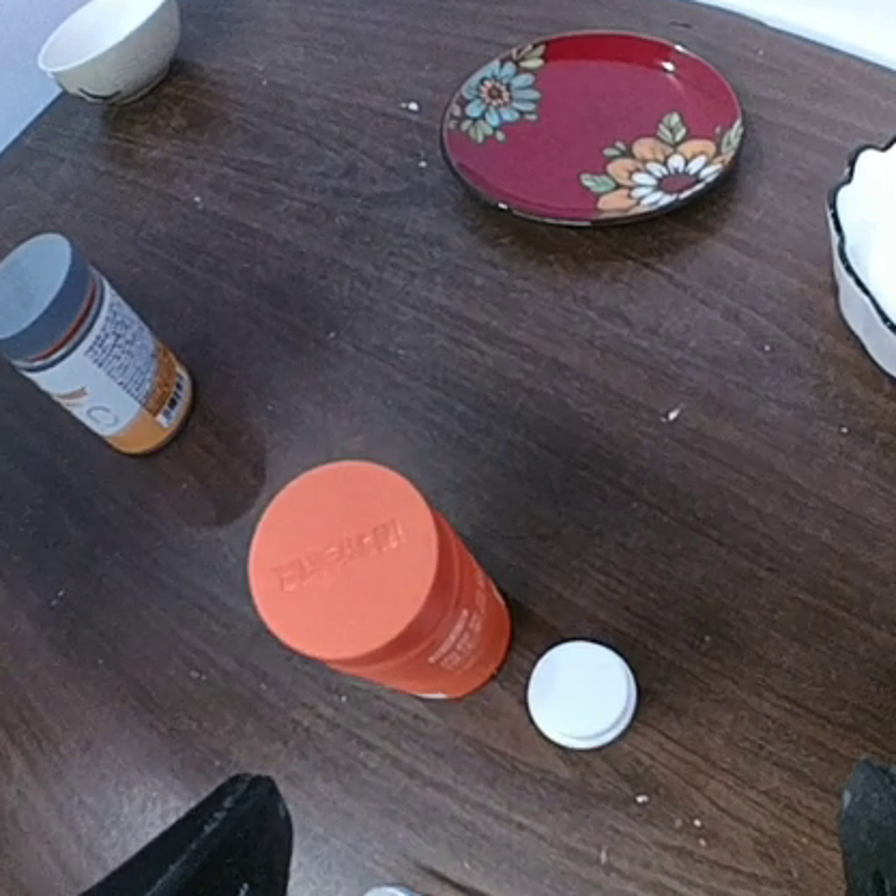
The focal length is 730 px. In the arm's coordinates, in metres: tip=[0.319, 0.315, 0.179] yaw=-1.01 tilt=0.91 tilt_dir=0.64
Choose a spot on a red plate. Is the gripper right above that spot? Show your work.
Red plate: pixel (587, 125)
Going straight down, the gripper lands at: (608, 803)
Gap right in the picture ≈ 0.004 m
Gap up in the picture ≈ 0.324 m
Picture right, in the arm's axes = (cos(yaw), sin(yaw)) = (cos(-1.01), sin(-1.01)) = (0.532, -0.847)
Picture up, in the arm's axes = (-sin(yaw), cos(yaw)) = (0.847, 0.532)
Move = gap right * picture right + gap up * picture up = 0.004 * (0.532, -0.847) + 0.324 * (0.847, 0.532) = (0.277, 0.169) m
New position = tip + move = (0.319, 0.315) + (0.277, 0.169) = (0.596, 0.484) m
Distance to move = sqrt(0.277^2 + 0.169^2) = 0.324 m
Lined up (within 0.02 m)? 0.324 >= 0.02, so no
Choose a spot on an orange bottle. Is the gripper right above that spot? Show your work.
Orange bottle: pixel (366, 581)
Going straight down, the gripper lands at: (608, 803)
Gap right in the picture ≈ -0.052 m
Gap up in the picture ≈ 0.053 m
Picture right, in the arm's axes = (cos(yaw), sin(yaw)) = (cos(-1.01), sin(-1.01)) = (0.532, -0.847)
Picture up, in the arm's axes = (-sin(yaw), cos(yaw)) = (0.847, 0.532)
Move = gap right * picture right + gap up * picture up = -0.052 * (0.532, -0.847) + 0.053 * (0.847, 0.532) = (0.017, 0.072) m
New position = tip + move = (0.319, 0.315) + (0.017, 0.072) = (0.336, 0.387) m
Distance to move = sqrt(0.017^2 + 0.072^2) = 0.074 m
Lined up (within 0.02 m)? 0.074 >= 0.02, so no
